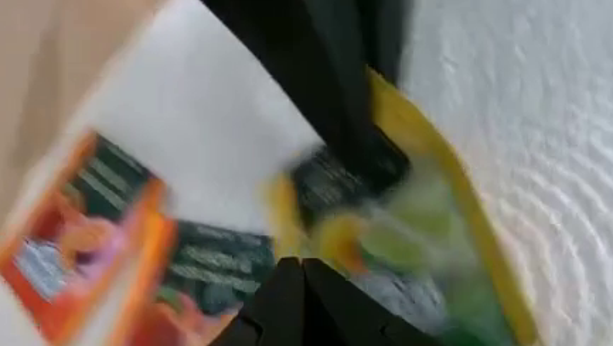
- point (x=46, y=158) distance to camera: 0.212 metres
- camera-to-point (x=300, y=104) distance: 0.128 metres
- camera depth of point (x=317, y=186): 0.153 metres
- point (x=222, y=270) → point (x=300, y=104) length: 0.062 metres
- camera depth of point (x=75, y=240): 0.181 metres
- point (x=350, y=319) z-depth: 0.072 metres
